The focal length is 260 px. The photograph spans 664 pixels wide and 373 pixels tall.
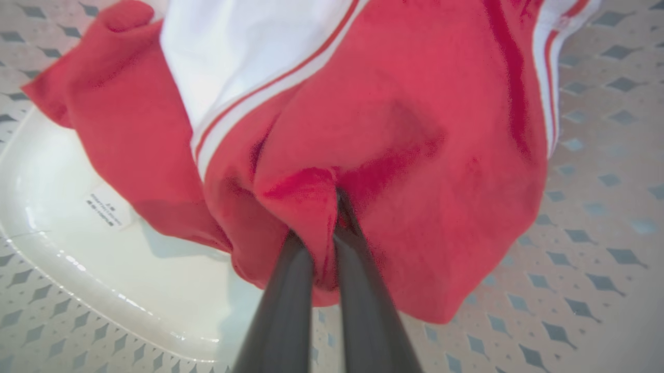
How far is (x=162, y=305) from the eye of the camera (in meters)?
0.163

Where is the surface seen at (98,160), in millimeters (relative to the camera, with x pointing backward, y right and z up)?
(-123, -118, 9)

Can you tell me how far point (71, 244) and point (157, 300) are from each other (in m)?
0.061

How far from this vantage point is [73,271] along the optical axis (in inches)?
5.69

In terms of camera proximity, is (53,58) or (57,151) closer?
(53,58)

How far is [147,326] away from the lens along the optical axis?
15.7 cm

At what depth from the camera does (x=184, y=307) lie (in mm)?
166

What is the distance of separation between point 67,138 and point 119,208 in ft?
0.155

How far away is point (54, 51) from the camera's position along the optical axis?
0.111 m

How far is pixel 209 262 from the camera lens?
0.549ft

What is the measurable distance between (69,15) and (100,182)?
0.086 metres

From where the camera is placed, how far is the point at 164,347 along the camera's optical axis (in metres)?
0.157

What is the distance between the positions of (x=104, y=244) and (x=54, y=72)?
0.326ft

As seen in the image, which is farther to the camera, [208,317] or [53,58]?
[208,317]

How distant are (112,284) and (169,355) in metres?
0.058

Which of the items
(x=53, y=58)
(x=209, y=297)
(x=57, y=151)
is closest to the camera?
(x=53, y=58)

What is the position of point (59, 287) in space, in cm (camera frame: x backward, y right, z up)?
(-13.7, -15.8, -6.3)

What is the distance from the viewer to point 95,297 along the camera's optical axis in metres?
0.146

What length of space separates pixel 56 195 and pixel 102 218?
0.028m

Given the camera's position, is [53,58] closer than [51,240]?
Yes

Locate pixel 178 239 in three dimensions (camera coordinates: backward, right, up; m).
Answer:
(-0.160, -0.098, -0.039)

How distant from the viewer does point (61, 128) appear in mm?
131

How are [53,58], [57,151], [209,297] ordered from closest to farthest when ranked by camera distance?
[53,58], [57,151], [209,297]
